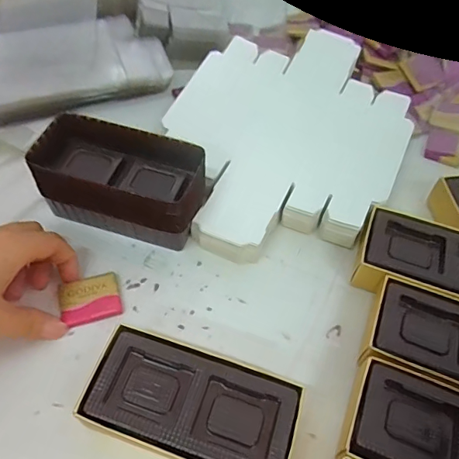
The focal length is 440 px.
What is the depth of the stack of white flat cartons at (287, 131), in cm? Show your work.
Edge pixels: (161, 123), (413, 123)
True size ~ 21.8 cm
Size in the image = 413 - 161 = 252 px
Depth = focal length * true size / size in the image = 440 * 21.8 / 252 = 38.1 cm
